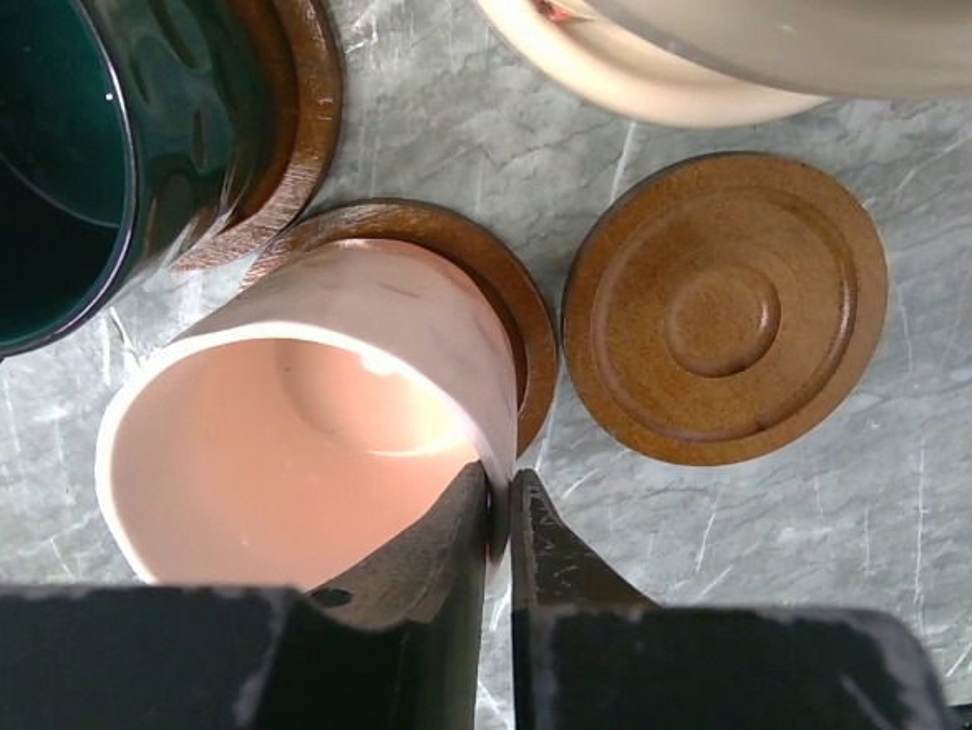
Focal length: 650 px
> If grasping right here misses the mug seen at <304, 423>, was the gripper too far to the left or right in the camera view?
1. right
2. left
1. right
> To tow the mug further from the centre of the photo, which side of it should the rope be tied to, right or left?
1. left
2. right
1. left
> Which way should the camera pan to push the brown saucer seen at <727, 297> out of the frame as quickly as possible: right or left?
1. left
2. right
1. left
